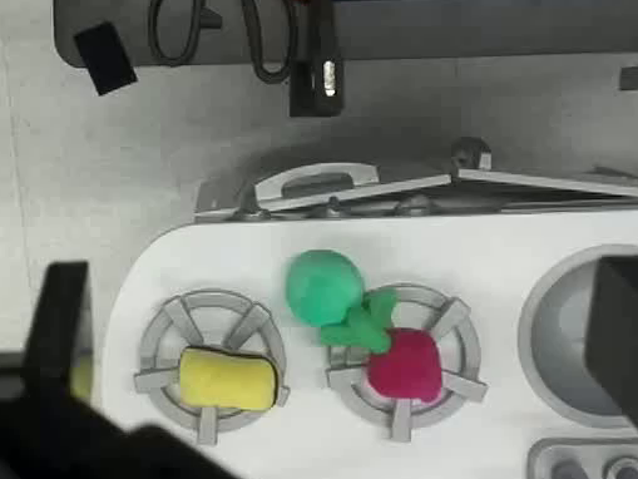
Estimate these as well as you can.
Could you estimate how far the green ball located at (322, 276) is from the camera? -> About 31.4 in.
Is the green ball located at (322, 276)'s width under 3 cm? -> Nope
